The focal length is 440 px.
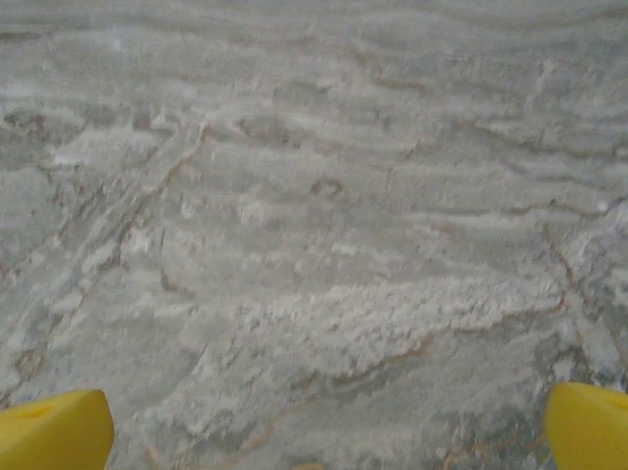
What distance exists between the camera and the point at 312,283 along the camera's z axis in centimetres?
17.6

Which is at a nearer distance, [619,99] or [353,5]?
[619,99]

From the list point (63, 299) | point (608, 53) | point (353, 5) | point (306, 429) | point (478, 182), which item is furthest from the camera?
point (353, 5)

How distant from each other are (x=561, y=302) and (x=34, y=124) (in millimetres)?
274

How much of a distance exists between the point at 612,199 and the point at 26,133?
11.67 inches

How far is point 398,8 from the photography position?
12.34 inches

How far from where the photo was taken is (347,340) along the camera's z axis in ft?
0.528

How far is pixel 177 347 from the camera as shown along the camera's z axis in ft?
0.530

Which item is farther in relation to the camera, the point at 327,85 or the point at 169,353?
the point at 327,85

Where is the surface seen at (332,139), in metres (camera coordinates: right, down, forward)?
(0.009, -0.049, 0.229)

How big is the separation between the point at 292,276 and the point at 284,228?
0.082 ft

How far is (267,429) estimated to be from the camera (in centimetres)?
14.3

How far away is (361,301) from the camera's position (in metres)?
0.171

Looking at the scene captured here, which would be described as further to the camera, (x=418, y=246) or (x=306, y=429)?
(x=418, y=246)

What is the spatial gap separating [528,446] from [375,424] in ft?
0.160

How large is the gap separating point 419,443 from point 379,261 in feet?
0.232

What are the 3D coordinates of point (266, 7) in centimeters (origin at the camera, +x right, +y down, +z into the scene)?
(-3.4, -16.4, 31.8)

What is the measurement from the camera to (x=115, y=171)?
0.219 meters

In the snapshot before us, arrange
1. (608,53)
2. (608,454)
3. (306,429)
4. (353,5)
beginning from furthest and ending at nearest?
1. (353,5)
2. (608,53)
3. (306,429)
4. (608,454)

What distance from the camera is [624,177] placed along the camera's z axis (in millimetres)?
206

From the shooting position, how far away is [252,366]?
0.156 metres

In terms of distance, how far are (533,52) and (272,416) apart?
0.869ft

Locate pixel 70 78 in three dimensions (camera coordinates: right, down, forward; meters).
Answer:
(-0.147, -0.095, 0.270)
